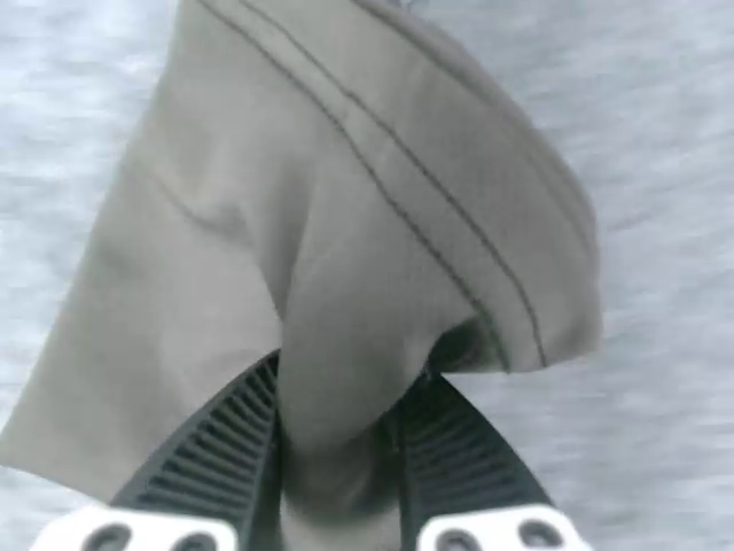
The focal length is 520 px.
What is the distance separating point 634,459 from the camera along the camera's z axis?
0.17 metres

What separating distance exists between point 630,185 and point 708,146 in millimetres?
26

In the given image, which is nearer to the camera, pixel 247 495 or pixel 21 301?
pixel 247 495

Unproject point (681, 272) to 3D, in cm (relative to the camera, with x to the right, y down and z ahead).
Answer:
(9.7, -0.1, 16.6)

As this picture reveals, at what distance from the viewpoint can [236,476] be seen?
88 millimetres

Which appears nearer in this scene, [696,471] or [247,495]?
[247,495]

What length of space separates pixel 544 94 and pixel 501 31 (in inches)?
0.93

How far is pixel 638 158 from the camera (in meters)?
0.16

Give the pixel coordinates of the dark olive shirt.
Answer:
(345, 231)

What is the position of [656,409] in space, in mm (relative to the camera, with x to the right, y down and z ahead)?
(92, 44, 172)

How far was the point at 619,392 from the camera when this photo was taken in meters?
0.17

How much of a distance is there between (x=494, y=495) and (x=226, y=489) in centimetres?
4.4

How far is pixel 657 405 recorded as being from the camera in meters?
0.17

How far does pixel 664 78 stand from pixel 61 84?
0.20m

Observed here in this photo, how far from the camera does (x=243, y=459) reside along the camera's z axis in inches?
3.59

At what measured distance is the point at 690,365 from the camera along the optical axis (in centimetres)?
16.9

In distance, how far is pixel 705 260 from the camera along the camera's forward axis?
16.5 cm
